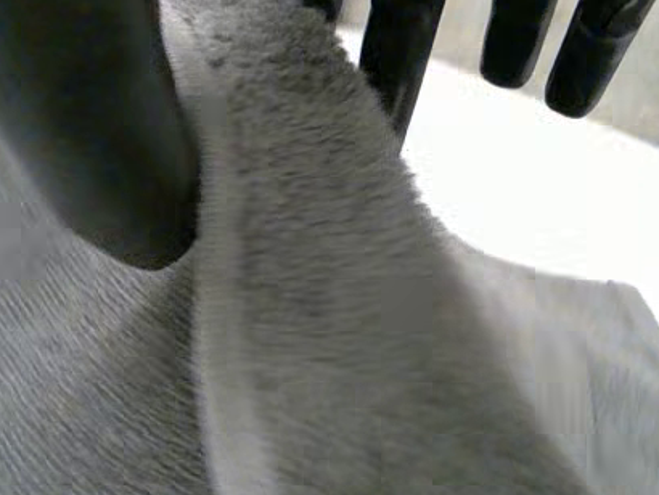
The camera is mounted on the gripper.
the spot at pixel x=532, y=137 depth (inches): 26.2
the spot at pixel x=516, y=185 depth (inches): 22.6
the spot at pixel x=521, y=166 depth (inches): 23.8
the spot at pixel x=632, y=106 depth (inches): 27.7
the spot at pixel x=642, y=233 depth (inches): 20.9
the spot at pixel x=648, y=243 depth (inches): 20.5
